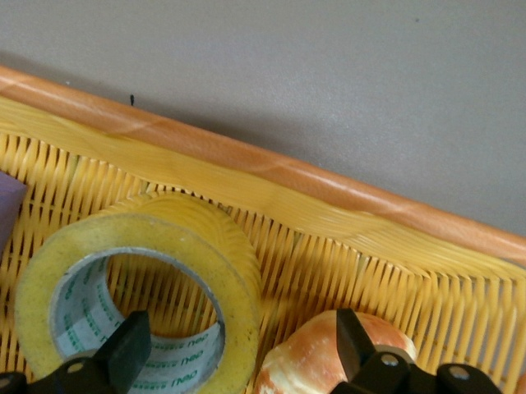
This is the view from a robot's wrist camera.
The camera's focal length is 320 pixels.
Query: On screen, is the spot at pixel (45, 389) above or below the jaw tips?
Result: In the image, the spot at pixel (45, 389) is below the jaw tips.
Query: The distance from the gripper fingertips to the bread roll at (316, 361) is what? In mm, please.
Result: The gap is 45 mm.
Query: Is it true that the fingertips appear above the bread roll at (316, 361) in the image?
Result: Yes.
